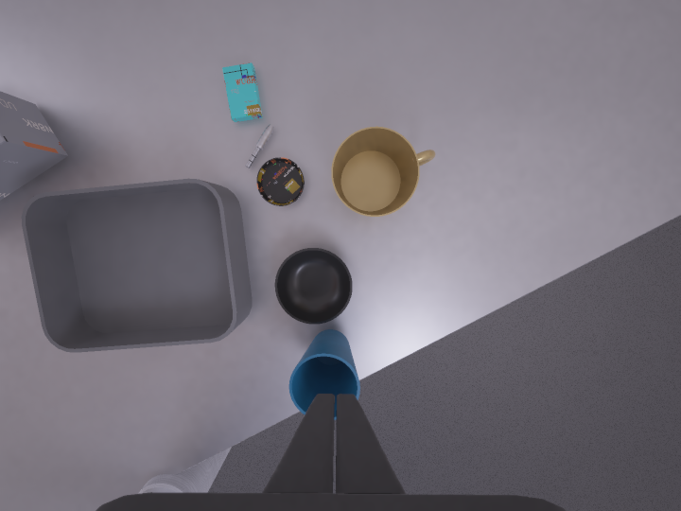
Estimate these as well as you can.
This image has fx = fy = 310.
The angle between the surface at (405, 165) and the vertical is 6°.
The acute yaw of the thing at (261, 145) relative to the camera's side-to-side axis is 57°.
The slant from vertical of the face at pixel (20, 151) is 0°.
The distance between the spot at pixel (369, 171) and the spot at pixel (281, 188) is 0.118 m.
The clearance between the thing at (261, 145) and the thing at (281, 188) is 0.014 m.
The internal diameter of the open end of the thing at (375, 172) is 0.090 m.
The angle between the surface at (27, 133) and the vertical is 0°.
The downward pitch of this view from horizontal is 83°.
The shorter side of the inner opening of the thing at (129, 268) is 0.188 m.
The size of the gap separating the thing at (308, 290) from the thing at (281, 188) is 0.062 m.
